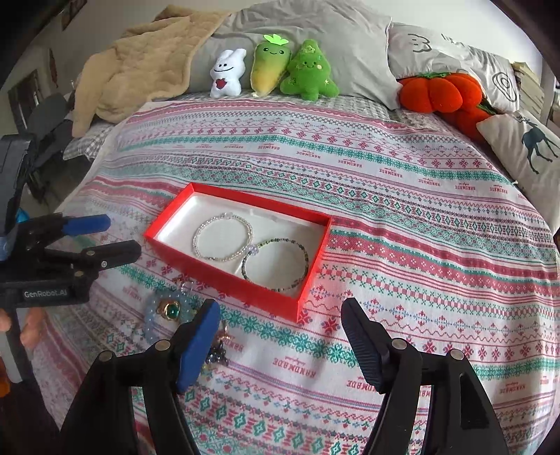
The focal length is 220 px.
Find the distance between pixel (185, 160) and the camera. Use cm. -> I'd say 34.4 centimetres.
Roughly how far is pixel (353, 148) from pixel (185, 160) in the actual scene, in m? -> Approximately 0.301 metres.
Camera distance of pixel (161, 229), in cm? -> Somewhere near 22.1 centimetres.
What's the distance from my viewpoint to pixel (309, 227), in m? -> Its depth is about 0.212 metres.
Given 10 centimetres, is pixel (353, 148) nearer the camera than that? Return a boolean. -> False
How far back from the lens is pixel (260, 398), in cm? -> 15.7 centimetres.
